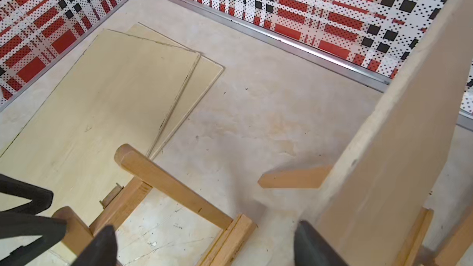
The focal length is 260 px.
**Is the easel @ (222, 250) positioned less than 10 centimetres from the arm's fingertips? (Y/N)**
N

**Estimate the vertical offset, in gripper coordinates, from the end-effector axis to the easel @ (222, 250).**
down: 25.5 centimetres

